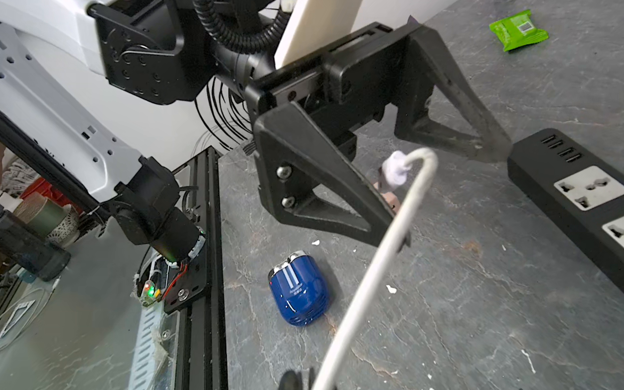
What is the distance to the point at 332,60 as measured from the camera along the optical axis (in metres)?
0.176

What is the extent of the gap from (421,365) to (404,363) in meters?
0.013

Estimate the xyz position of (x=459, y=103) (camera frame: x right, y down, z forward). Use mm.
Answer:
(78, -45, 178)

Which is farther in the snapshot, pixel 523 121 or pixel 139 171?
pixel 139 171

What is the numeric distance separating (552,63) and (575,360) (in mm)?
349

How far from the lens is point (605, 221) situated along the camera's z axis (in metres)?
0.245

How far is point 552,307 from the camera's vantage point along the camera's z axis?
253 millimetres

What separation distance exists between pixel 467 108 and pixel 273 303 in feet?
0.934

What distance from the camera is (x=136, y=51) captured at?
229mm

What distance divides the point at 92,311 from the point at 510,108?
668 millimetres

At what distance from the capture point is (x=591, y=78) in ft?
1.247

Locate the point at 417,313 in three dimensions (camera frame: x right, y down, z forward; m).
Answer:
(0.093, 0.097, 0.296)

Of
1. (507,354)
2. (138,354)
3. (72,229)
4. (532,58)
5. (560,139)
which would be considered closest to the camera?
(507,354)

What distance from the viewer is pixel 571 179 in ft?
0.913

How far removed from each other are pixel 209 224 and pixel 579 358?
48.0 cm

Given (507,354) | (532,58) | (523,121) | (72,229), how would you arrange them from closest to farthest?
(507,354)
(523,121)
(532,58)
(72,229)

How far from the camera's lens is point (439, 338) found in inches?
10.76

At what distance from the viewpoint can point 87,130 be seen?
1.230ft

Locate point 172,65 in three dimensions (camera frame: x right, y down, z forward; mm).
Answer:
(-97, -83, 229)

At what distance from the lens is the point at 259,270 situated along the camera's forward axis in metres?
0.424

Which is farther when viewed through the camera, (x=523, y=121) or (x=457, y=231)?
(x=523, y=121)

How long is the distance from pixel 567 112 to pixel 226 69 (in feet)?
1.177
